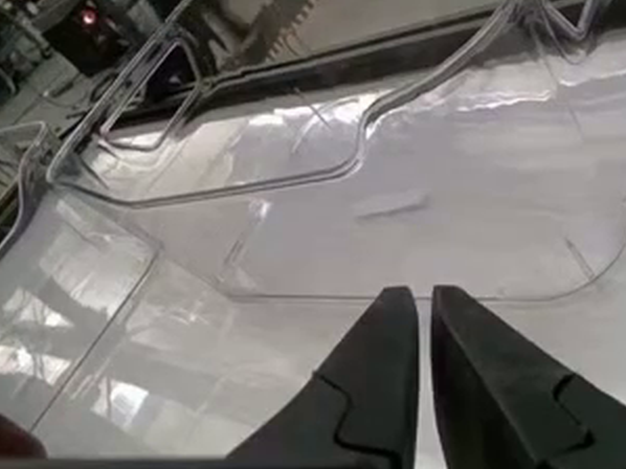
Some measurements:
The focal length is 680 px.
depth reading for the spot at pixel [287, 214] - 40cm.
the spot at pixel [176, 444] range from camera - 33cm.
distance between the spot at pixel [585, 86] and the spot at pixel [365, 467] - 30cm.
